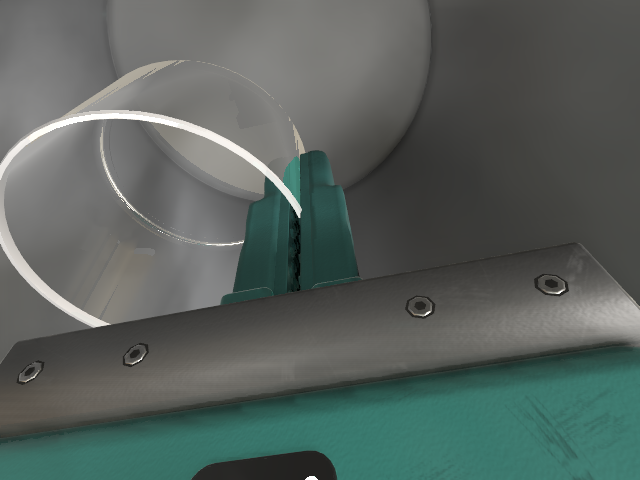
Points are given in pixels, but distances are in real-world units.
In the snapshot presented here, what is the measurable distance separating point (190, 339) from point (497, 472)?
50 millimetres

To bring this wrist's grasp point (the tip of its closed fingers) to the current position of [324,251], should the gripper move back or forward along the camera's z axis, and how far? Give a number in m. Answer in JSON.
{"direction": "back", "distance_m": 0.056}

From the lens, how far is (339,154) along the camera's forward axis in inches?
10.92

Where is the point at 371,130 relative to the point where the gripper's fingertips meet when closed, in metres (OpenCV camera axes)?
(0.045, -0.054, 0.116)

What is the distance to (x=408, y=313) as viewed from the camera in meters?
0.060

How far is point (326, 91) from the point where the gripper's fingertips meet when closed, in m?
0.123

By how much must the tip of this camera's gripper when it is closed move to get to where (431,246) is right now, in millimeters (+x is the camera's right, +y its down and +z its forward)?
(72, 30, 60)

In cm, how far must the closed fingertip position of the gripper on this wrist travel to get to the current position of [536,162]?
10.0

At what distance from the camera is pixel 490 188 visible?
182 mm

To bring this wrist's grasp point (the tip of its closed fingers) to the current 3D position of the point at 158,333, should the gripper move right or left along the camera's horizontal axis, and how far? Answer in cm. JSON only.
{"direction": "left", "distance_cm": 2.2}

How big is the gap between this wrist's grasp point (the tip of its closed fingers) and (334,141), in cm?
13.0

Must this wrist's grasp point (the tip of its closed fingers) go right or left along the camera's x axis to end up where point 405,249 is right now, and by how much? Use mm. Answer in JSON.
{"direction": "right", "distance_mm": 60}

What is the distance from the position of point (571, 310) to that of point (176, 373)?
0.062m

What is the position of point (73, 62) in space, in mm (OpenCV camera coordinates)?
(-132, -95, 196)

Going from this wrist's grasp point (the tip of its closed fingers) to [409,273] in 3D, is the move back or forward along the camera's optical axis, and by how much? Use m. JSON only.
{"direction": "back", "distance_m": 0.084}

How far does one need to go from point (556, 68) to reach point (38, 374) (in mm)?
177

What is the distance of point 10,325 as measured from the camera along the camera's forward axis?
0.495 ft

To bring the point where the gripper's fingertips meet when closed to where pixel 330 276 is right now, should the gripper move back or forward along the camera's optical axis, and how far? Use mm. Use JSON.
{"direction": "back", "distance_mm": 63}

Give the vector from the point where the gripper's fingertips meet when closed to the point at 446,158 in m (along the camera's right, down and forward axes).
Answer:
(0.084, -0.023, 0.069)

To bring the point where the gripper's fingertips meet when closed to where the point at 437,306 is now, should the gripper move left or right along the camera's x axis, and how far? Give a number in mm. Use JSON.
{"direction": "right", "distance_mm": 27}
